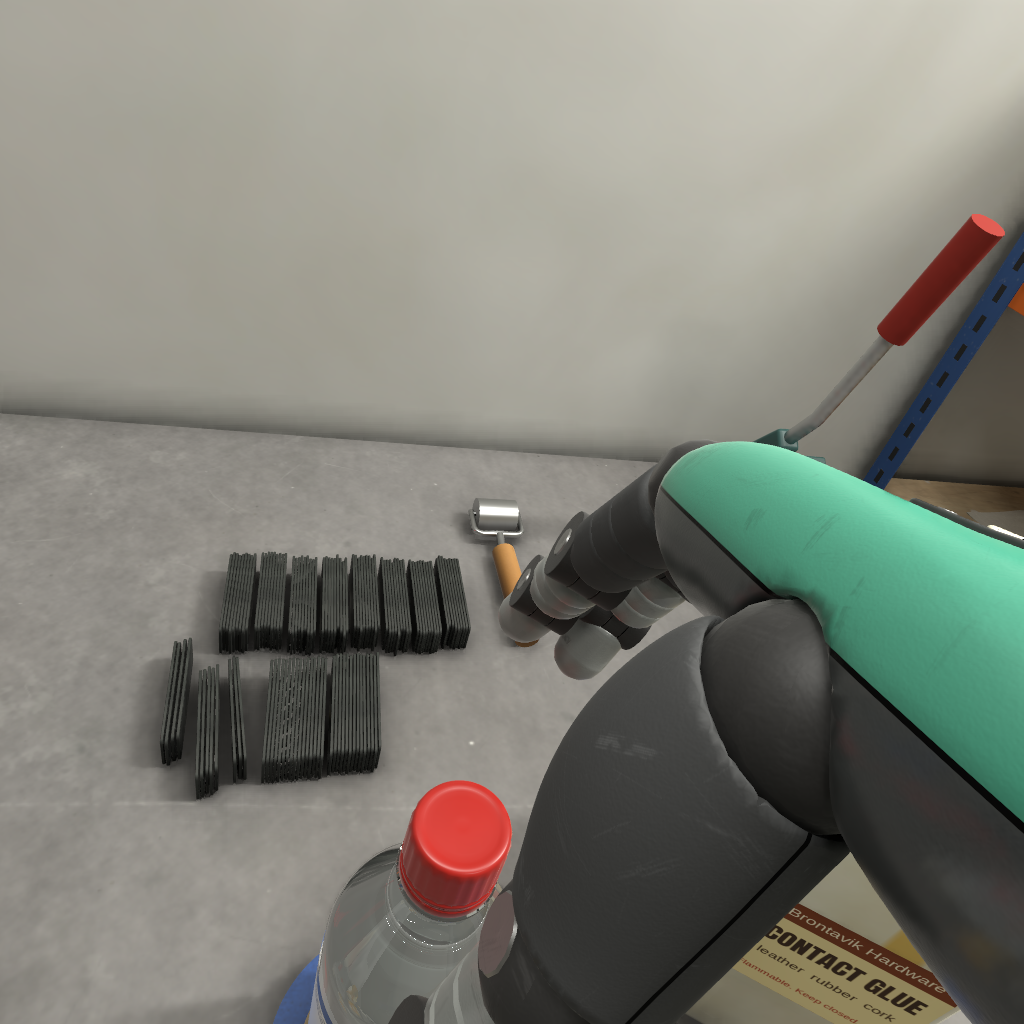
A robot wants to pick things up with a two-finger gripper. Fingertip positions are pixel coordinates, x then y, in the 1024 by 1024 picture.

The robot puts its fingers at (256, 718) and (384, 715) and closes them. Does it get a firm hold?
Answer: Yes

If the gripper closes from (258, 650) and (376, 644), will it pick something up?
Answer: No

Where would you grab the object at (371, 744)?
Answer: [[256, 721], [385, 719]]

